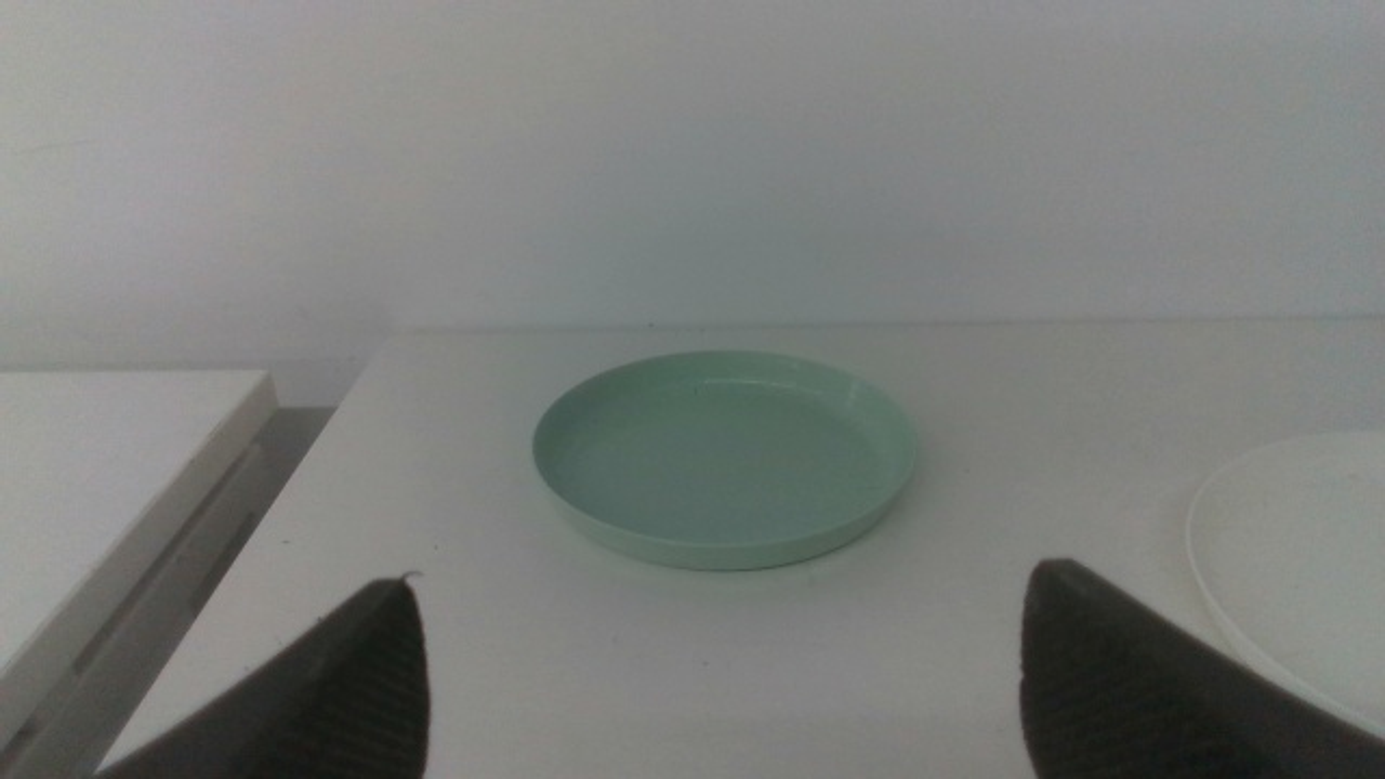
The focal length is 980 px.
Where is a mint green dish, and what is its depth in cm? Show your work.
Position in the image: (726, 459)
Endpoints: (535, 460), (914, 460)
Apparent span = 914 - 535 = 379 px
Physical span: about 17.8 cm
Distance = focal length * physical span / apparent span = 980 * 17.8 / 379 = 46.0 cm
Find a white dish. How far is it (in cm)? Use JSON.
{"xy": [1299, 574], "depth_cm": 39.4}
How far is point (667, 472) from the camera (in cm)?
47.1
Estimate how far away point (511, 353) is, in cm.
60.6
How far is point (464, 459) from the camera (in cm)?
49.1
